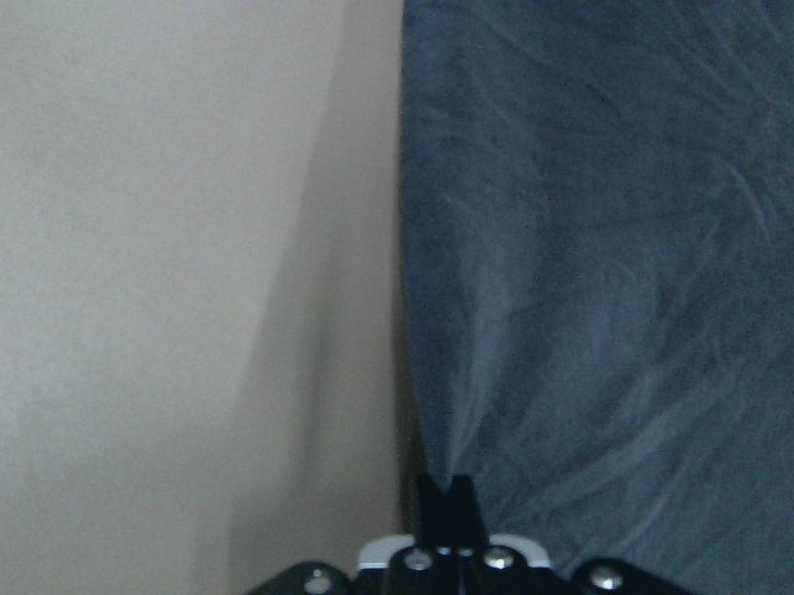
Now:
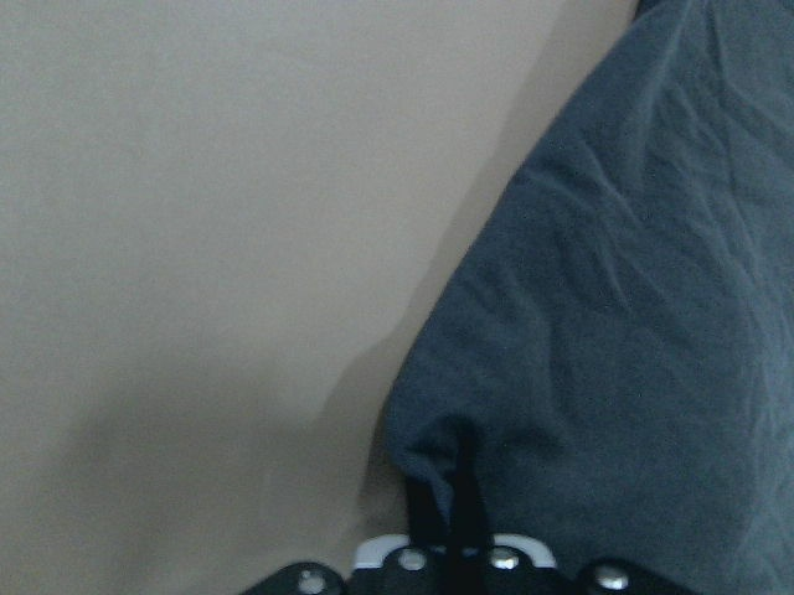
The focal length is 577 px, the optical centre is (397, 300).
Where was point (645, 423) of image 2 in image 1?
out of view
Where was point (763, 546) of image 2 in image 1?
out of view
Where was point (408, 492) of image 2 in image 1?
moved
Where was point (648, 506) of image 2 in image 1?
out of view
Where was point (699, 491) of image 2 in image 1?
out of view
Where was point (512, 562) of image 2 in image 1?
moved
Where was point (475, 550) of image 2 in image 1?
on the gripper
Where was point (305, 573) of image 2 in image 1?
on the gripper
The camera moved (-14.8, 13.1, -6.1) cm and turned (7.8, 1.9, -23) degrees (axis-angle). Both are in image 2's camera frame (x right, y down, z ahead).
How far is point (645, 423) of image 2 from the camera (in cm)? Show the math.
In image 1: out of view, so can't triangulate
Depth ≈ 19.8 cm
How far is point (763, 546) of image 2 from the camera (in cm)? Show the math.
In image 1: out of view, so can't triangulate
Depth ≈ 22.0 cm
